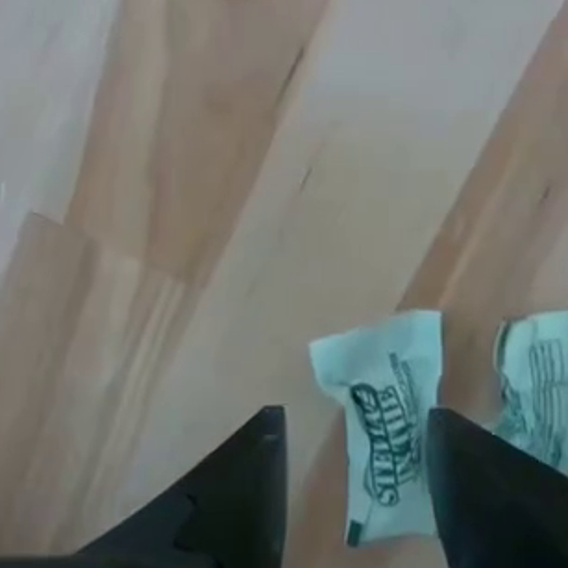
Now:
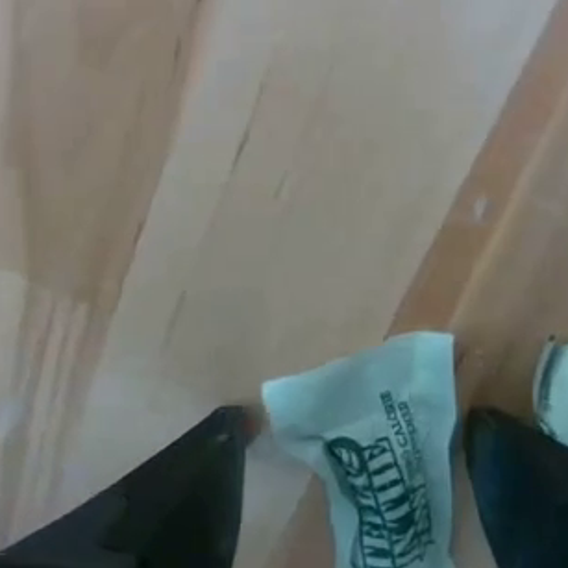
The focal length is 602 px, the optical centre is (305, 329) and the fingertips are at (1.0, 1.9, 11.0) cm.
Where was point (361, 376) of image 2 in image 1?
[377, 341]
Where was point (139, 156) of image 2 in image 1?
[236, 182]
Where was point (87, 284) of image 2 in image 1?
[187, 269]
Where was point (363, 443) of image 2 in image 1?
[377, 388]
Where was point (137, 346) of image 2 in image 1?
[219, 313]
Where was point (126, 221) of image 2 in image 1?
[221, 225]
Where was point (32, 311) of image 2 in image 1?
[144, 287]
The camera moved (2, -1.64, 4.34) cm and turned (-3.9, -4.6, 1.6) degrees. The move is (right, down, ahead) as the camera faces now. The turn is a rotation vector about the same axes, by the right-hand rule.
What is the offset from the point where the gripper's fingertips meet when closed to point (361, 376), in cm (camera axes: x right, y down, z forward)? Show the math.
In image 1: (377, 341)
Lens distortion: small
With the camera's turn undone = (377, 341) rotated by (3.9, 4.6, -1.6) degrees = (426, 297)
Disparity in y = 297 - 376 = -79 px
Pixels from centre = 297 - 329 = -32 px
Depth = (focal length * move down - pixels from centre * move ahead) / disparity = (602 * (-1.64) - (-32) * 4.34) / (-79) = (-987.28 - (-138.88)) / (-79) = -848.4 / (-79) = 10.7 cm
Right of the camera = (x - centre x) * depth / focal length = (361 - 305) * 10.7 / 602 = 1.0 cm
Down from the camera = (y - centre y) * depth / focal length = (376 - 329) * 10.7 / 602 = 0.8 cm
Offset = (right, down, depth) - fingertips = (1.0, 0.8, 10.7) - (1.0, 1.9, 11.0) = (0.0, -1.1, -0.3) cm
Between the fingers? maybe
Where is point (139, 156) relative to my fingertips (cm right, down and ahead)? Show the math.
In image 1: (236, 182)
Lens distortion: small
With the camera's turn undone = (236, 182) rotated by (3.9, 4.6, -1.6) degrees = (279, 140)
Disparity in x = 279 - 139 = 140 px
Pixels from centre = 279 - 305 = -26 px
Depth = (focal length * move right - pixels from centre * move ahead) / disparity = (602 * 2 - (-26) * 4.34) / 140 = (1204 - (-112.84)) / 140 = 1316.84 / 140 = 9.4 cm
Right of the camera = (x - centre x) * depth / focal length = (139 - 305) * 9.4 / 602 = -2.6 cm
Down from the camera = (y - centre y) * depth / focal length = (156 - 329) * 9.4 / 602 = -2.7 cm
Offset = (right, down, depth) - fingertips = (-2.6, -2.7, 9.4) - (1.0, 1.9, 11.0) = (-3.6, -4.6, -1.6) cm
Between the fingers? no
